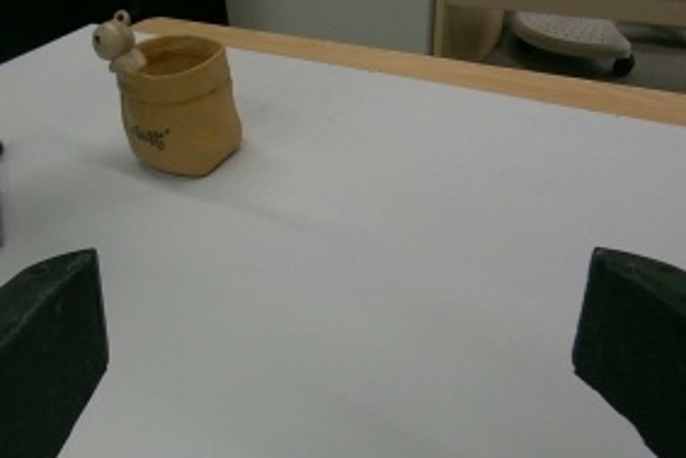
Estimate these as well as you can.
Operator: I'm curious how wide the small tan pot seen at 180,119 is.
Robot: around 2.9 inches
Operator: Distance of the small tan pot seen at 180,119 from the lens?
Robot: around 13.5 inches
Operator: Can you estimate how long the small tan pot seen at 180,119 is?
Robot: around 4.2 inches
